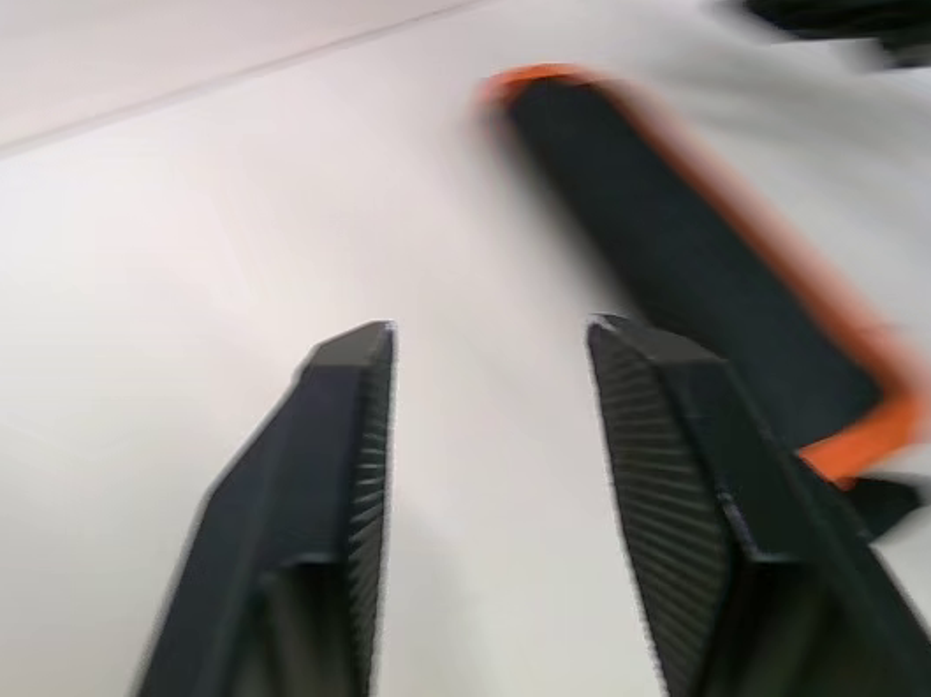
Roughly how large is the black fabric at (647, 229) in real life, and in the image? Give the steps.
True size ~ 14.7 cm
Edge pixels: (519, 94), (837, 430)
Size in the image = sqrt((837 - 519)**2 + (430 - 94)**2) = 463 px
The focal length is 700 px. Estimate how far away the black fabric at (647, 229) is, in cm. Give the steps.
Depth = focal length * true size / size in the image = 700 * 14.7 / 463 = 22.2 cm
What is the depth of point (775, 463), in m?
0.062
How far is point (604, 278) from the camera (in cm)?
21.3
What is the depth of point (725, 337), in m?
0.191
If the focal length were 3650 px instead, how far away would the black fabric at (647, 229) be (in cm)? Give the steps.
Depth = focal length * true size / size in the image = 3650 * 14.7 / 463 = 115.9 cm
